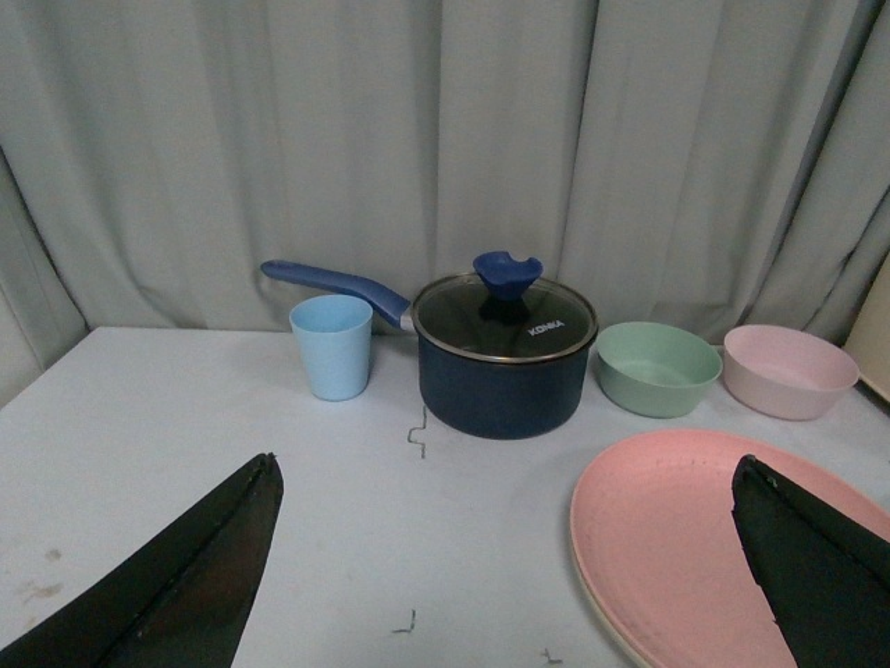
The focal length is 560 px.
(1) What is the depth gap between the gripper fingertips and the pink plate located at (659, 560), along the approach direction only?
a. 5.9 cm b. 10.1 cm c. 17.5 cm
Solution: c. 17.5 cm
(2) Left or right: which way must the jaws travel to line up with the pink plate located at (659, 560)?
a. left b. right
Solution: b. right
